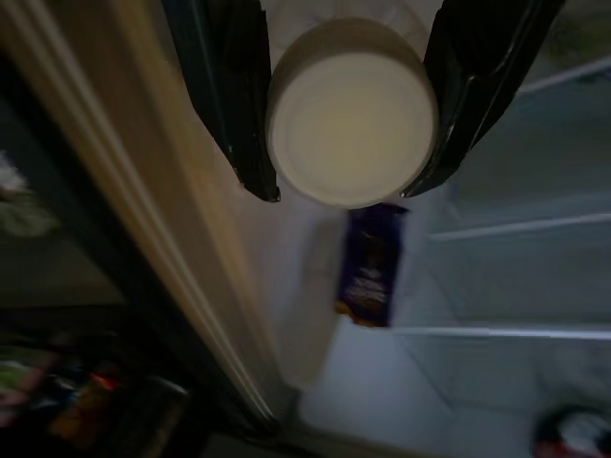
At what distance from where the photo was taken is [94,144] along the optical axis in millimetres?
132

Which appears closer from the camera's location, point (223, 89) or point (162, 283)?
point (223, 89)

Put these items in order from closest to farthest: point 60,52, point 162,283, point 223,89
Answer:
1. point 223,89
2. point 60,52
3. point 162,283

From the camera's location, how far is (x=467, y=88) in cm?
7.0

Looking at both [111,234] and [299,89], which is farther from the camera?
[111,234]

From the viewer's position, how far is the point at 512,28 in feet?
0.209

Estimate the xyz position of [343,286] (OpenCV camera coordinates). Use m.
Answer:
(0.044, 0.060, 0.443)

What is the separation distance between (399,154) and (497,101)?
0.068 ft

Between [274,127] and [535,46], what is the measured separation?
49 mm

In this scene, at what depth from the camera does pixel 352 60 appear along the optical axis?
6.9 cm

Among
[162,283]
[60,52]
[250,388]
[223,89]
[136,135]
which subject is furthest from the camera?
[250,388]

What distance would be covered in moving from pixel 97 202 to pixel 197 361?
0.570 ft

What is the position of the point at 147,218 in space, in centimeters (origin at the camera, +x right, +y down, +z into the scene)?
(-6.8, -0.7, 16.3)

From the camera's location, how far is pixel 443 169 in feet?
0.289

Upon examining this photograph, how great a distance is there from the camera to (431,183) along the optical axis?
92mm

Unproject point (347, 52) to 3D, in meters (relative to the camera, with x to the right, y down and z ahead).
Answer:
(0.007, -0.033, 0.068)

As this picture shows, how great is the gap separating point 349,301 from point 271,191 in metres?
0.357

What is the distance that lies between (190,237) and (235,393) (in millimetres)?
216

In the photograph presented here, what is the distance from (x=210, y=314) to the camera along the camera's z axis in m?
0.235

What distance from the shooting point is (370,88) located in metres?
0.072

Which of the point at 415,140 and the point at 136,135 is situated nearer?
the point at 415,140

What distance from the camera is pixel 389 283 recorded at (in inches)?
17.23
